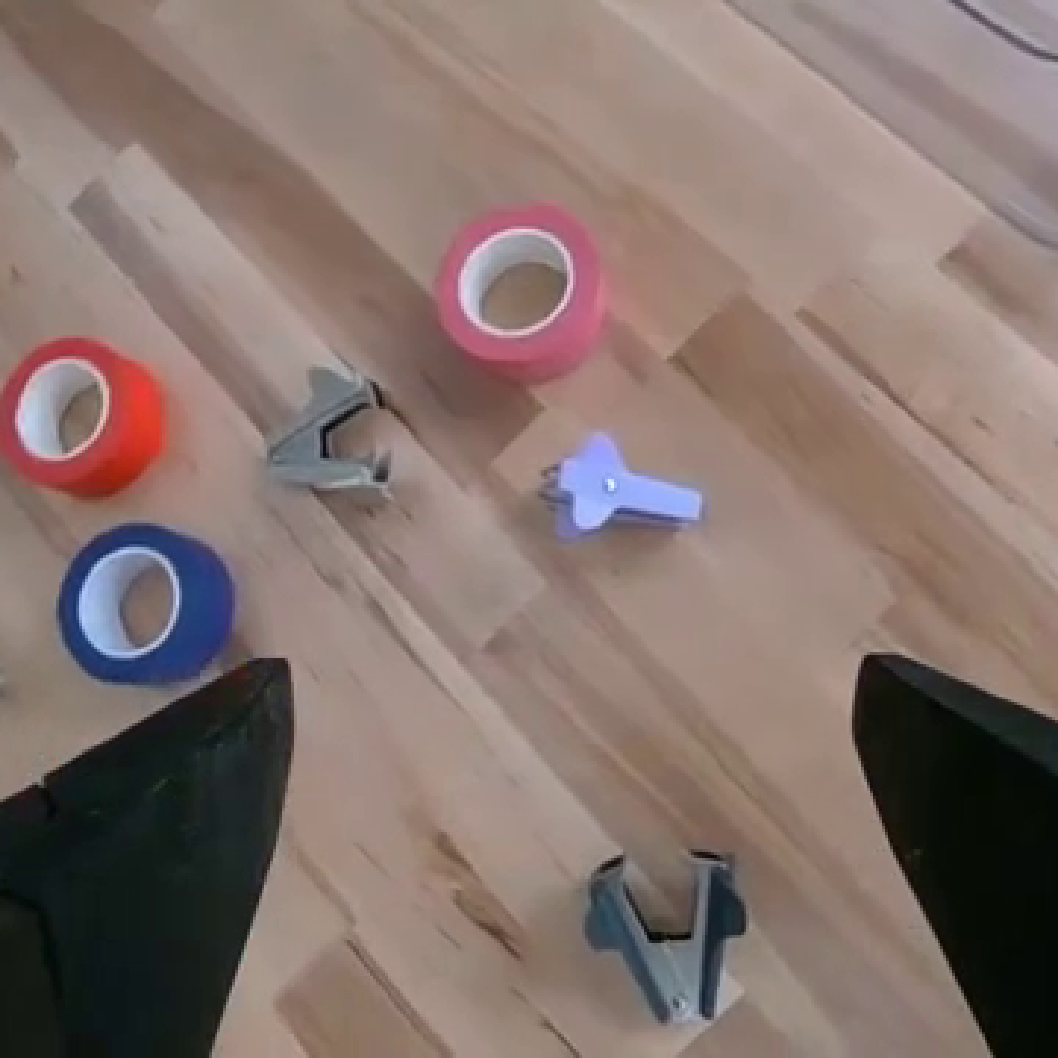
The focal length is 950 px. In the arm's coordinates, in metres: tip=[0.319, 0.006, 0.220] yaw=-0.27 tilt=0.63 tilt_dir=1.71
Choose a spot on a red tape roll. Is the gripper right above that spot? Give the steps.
Red tape roll: at (536, 233)
Going straight down, the gripper lands at: (720, 723)
Error right in the picture ~ -0.057 m
Error up in the picture ~ 0.179 m
Picture right, in the arm's axes = (cos(yaw), sin(yaw)) = (cos(-0.27), sin(-0.27)) = (0.964, -0.267)
Picture up, in the arm's axes = (-sin(yaw), cos(yaw)) = (0.267, 0.964)
Move = error right * picture right + error up * picture up = -0.057 * (0.964, -0.267) + 0.179 * (0.267, 0.964) = (-0.007, 0.188) m
New position = tip + move = (0.319, 0.006) + (-0.007, 0.188) = (0.312, 0.194) m
Length of the move = sqrt((-0.007)**2 + 0.188**2) = 0.188 m
Lined up (within 0.02 m)? 0.188 >= 0.02, so no
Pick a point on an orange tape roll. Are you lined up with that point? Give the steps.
Orange tape roll: at (74, 365)
Going straight down, the gripper lands at: (720, 723)
Error right in the picture ~ -0.250 m
Error up in the picture ~ 0.145 m
Picture right, in the arm's axes = (cos(yaw), sin(yaw)) = (cos(-0.27), sin(-0.27)) = (0.964, -0.267)
Picture up, in the arm's axes = (-sin(yaw), cos(yaw)) = (0.267, 0.964)
Move = error right * picture right + error up * picture up = -0.250 * (0.964, -0.267) + 0.145 * (0.267, 0.964) = (-0.202, 0.207) m
New position = tip + move = (0.319, 0.006) + (-0.202, 0.207) = (0.117, 0.213) m
Length of the move = sqrt((-0.202)**2 + 0.207**2) = 0.289 m
Lined up (within 0.02 m)? 0.289 >= 0.02, so no
